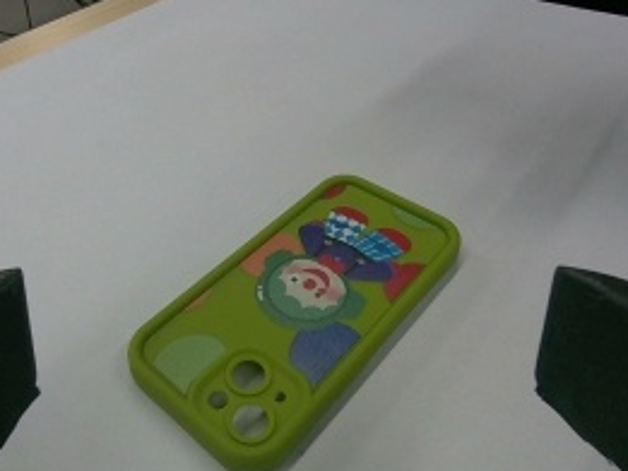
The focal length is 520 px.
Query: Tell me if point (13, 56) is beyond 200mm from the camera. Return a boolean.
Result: True
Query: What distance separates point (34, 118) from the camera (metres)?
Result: 0.329m
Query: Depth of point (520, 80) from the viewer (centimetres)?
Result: 38.6cm
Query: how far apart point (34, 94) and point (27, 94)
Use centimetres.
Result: 0.5cm
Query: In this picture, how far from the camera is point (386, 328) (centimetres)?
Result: 21.3cm
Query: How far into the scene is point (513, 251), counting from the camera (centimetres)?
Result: 26.4cm
